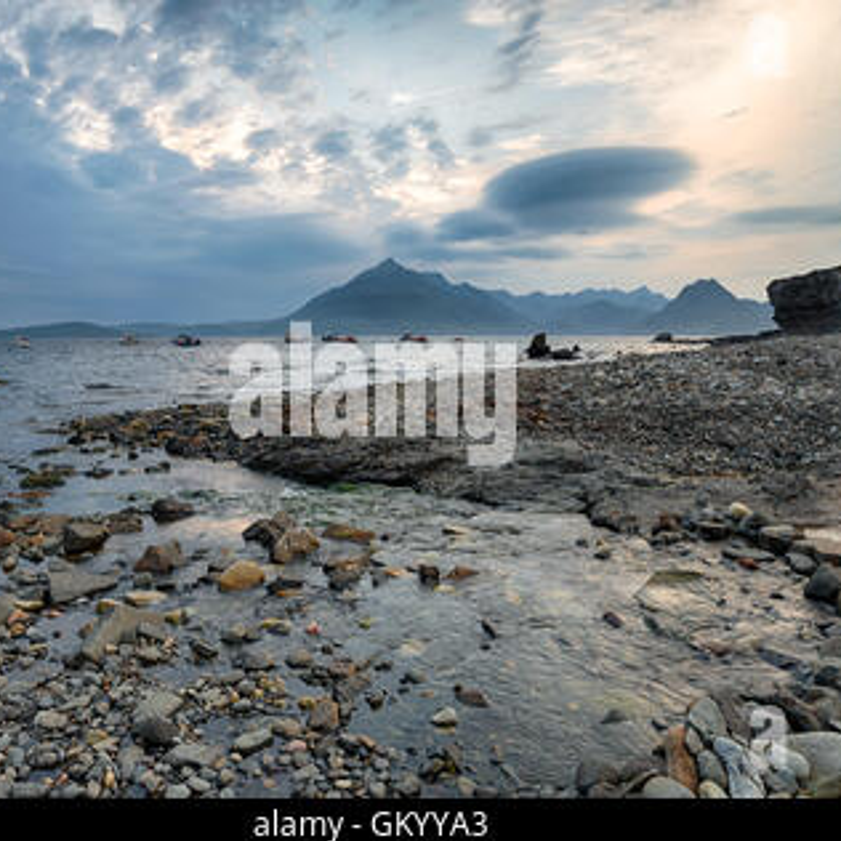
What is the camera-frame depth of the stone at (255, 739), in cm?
412.5
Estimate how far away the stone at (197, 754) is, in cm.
395.9
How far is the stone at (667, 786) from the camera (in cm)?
344.3
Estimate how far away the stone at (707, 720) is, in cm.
413.5
